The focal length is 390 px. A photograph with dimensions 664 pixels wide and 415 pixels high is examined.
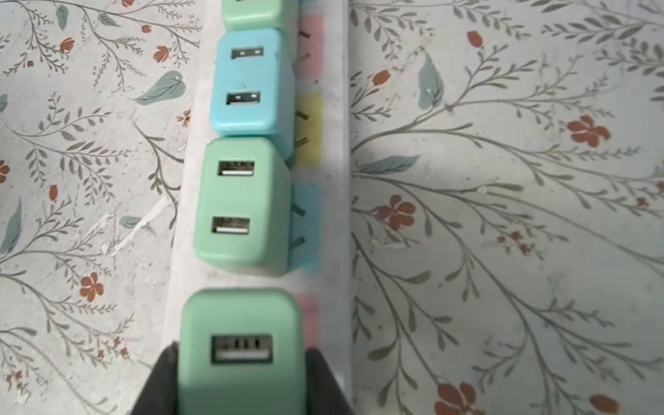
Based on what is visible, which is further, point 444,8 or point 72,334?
point 444,8

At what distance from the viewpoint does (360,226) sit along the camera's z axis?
0.20 meters

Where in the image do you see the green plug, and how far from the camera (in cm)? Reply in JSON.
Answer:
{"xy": [242, 410], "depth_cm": 7.8}

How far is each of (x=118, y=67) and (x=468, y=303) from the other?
0.23 meters

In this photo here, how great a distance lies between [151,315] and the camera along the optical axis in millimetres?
192

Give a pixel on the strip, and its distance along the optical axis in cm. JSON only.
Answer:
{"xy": [336, 62], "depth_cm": 18.3}

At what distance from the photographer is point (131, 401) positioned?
0.605 feet

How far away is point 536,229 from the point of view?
0.20 m

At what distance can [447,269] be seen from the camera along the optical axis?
0.632 feet

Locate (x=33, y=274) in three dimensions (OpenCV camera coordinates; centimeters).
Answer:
(-16.9, 3.7, 19.8)

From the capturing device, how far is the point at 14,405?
185 millimetres

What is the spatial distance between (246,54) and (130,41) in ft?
0.47

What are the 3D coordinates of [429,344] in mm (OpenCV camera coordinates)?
(38, 52, 187)

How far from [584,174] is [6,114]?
331 mm

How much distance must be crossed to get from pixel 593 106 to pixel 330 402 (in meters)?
0.19

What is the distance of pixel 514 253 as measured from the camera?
0.19 metres

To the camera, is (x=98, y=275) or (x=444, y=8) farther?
(x=444, y=8)

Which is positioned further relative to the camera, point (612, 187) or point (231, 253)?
point (612, 187)

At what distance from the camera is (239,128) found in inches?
5.16
